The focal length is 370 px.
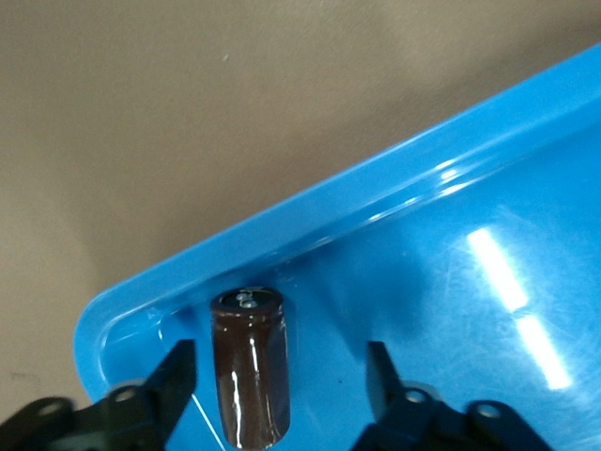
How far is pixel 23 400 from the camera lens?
21.1 centimetres

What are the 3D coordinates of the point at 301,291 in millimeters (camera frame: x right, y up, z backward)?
(-1, -27, -159)

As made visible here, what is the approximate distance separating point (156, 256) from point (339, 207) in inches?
3.94

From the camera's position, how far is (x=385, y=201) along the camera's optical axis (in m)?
0.12

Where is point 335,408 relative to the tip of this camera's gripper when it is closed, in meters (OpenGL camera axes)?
(0.025, -0.020, -0.003)

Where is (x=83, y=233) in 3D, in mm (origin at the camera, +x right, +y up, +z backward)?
(-109, -2, -179)

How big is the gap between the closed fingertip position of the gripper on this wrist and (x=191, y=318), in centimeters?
4.8

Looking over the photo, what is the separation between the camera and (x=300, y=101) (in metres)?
0.15

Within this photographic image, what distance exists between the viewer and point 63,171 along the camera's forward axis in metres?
0.17

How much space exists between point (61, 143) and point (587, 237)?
227 mm

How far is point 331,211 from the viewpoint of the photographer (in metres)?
0.12

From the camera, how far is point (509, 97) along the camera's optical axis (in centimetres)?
10.3

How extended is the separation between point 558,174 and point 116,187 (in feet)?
0.60

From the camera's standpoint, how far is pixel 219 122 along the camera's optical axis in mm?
154

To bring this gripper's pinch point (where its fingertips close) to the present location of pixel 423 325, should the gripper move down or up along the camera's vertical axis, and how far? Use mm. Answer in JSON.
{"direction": "up", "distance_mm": 22}

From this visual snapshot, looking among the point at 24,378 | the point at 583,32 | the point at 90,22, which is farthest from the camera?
the point at 24,378

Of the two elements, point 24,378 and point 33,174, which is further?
point 24,378

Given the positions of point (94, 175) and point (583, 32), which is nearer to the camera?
point (583, 32)

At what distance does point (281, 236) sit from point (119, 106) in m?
0.10

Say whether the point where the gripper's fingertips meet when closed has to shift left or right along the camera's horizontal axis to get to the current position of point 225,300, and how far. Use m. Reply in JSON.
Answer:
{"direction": "left", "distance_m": 0.019}

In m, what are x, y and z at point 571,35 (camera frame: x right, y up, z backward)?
(0.092, 0.067, -0.124)

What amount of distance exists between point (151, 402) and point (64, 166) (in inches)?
4.80

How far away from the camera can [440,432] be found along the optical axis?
0.10 metres

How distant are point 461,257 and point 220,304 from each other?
0.310ft

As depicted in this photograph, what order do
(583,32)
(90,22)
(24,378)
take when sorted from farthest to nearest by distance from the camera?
(24,378), (90,22), (583,32)

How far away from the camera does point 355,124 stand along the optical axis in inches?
5.65

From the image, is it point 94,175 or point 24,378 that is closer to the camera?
point 94,175
